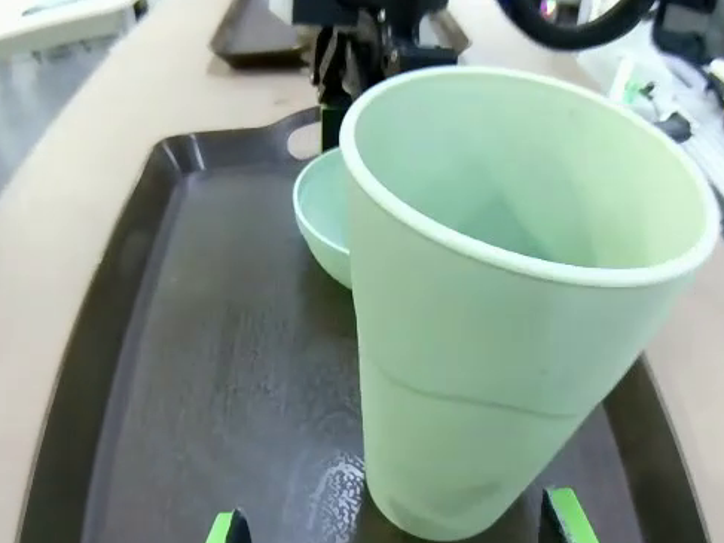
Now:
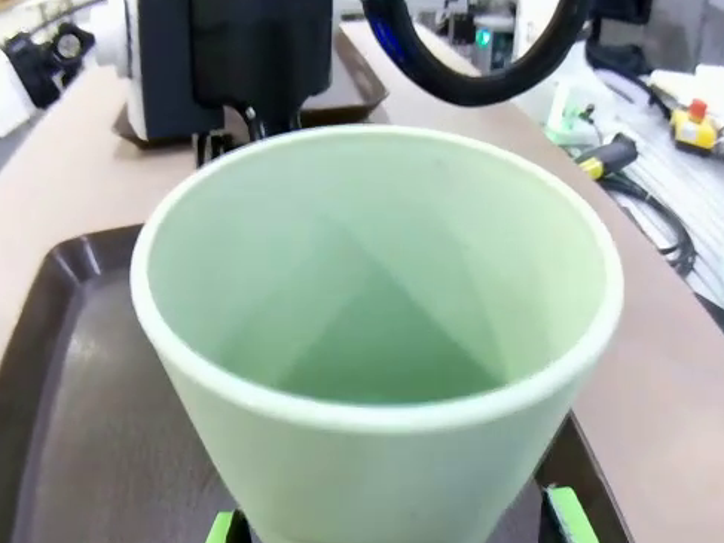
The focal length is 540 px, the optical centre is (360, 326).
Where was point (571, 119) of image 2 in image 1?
[632, 93]
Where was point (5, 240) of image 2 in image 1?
[100, 136]
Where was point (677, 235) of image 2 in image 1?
[721, 213]
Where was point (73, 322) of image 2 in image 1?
[176, 211]
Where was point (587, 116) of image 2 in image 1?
[647, 93]
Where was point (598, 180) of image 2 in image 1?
hidden
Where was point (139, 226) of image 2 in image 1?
[244, 131]
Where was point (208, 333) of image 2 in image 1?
[404, 169]
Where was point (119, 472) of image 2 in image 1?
[225, 335]
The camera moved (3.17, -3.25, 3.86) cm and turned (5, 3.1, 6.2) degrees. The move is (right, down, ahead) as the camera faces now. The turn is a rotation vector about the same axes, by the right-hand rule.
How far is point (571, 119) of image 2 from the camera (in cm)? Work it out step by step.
Same point in image 1: (632, 93)
Lens distortion: too large to triangulate
Depth ≈ 81.1 cm
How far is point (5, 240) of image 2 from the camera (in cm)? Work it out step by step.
Same point in image 1: (100, 136)
Lens distortion: too large to triangulate
Depth ≈ 39.5 cm
